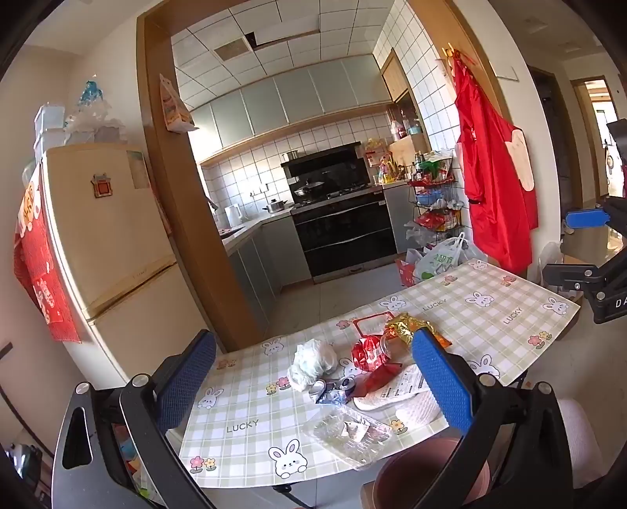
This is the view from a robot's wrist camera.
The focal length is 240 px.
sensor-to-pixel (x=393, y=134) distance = 2.23 metres
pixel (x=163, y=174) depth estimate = 0.82 metres
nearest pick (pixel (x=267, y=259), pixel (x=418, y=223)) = Pixel (x=418, y=223)
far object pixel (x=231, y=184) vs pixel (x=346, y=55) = Pixel (x=231, y=184)
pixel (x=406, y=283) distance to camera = 1.87 metres
